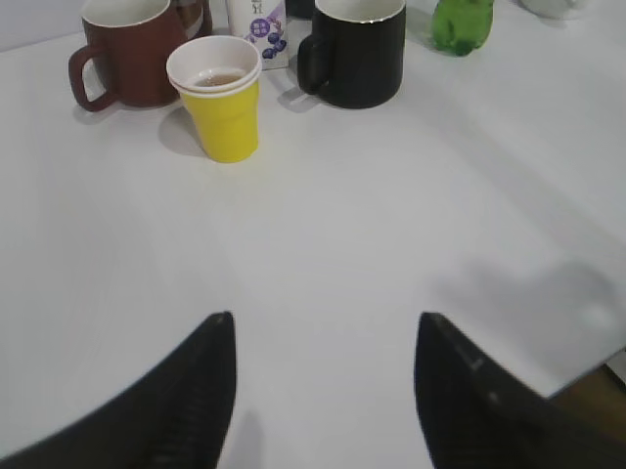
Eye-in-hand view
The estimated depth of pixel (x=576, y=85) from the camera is 46.5 cm.
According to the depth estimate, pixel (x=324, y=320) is 30.9 cm from the camera.
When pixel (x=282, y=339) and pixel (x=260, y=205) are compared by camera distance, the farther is pixel (x=260, y=205).
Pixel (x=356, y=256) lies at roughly 34.2 cm from the camera.
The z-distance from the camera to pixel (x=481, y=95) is 45.9 cm.
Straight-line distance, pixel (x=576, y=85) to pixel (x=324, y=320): 34.9 cm.
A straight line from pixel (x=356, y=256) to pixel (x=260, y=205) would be 8.8 cm long.
